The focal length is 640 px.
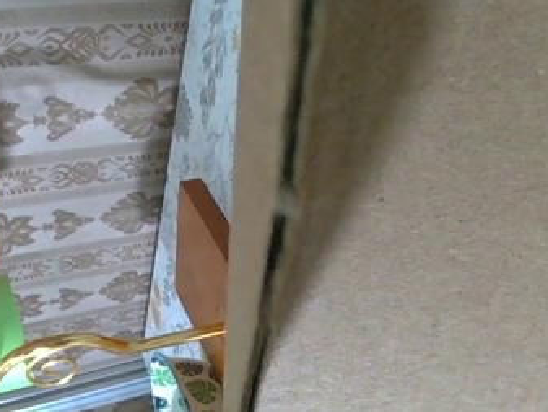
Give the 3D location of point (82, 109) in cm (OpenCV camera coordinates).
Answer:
(-15.9, -7.9, 51.9)

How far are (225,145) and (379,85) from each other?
326 mm

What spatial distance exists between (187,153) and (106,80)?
0.087m

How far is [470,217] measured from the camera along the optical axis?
145 millimetres

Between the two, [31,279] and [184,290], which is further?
[31,279]

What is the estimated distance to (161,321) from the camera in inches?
28.67

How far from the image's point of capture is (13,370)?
405mm

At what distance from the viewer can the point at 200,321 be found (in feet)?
1.680

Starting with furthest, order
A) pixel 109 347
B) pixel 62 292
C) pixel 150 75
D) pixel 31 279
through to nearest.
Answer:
pixel 62 292
pixel 31 279
pixel 150 75
pixel 109 347

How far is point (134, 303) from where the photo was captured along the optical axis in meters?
0.789

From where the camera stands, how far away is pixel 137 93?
531 millimetres

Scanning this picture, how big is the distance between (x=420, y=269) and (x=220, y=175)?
331 mm

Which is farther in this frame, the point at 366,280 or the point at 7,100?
the point at 7,100

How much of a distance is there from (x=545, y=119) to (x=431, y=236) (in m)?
0.033

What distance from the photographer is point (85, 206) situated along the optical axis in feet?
2.009

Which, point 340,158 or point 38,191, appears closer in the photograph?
point 340,158

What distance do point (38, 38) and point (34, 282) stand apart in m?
0.313

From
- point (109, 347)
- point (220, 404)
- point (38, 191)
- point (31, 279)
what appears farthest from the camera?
point (31, 279)

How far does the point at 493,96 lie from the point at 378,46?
1.07 inches

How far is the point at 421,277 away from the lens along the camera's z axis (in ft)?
0.495

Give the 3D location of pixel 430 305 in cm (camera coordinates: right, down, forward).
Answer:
(3.7, 2.4, 15.4)

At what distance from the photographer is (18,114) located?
1.632ft

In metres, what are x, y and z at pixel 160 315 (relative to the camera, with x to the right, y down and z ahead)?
(-0.134, 0.128, 0.730)
